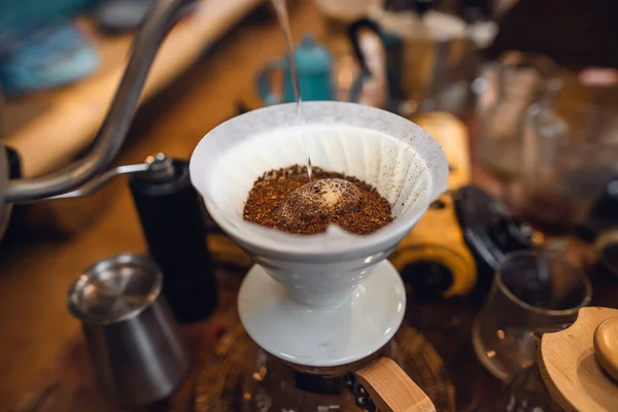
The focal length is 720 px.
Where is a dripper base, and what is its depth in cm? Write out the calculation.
Pixel: (318, 322)
Edges: (242, 322), (403, 316)
Size in pixels = sqrt((403 - 242)^2 + (322 - 316)^2) = 161 px
Physical size ≈ 8.4 cm
Depth = focal length * physical size / size in pixels = 720 * 8.4 / 161 = 37.6 cm
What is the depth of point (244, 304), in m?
0.390
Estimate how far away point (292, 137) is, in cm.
37.4
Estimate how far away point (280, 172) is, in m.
0.372
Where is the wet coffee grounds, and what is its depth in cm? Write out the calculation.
Pixel: (318, 204)
Edges: (247, 197), (390, 209)
Size in pixels = sqrt((390 - 247)^2 + (209 - 197)^2) = 144 px
Physical size ≈ 6.9 cm
Depth = focal length * physical size / size in pixels = 720 * 6.9 / 144 = 34.5 cm
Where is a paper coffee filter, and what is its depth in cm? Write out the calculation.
Pixel: (329, 149)
Edges: (191, 170), (446, 164)
Size in pixels = sqrt((446 - 191)^2 + (170 - 164)^2) = 255 px
Physical size ≈ 12.8 cm
Depth = focal length * physical size / size in pixels = 720 * 12.8 / 255 = 36.1 cm
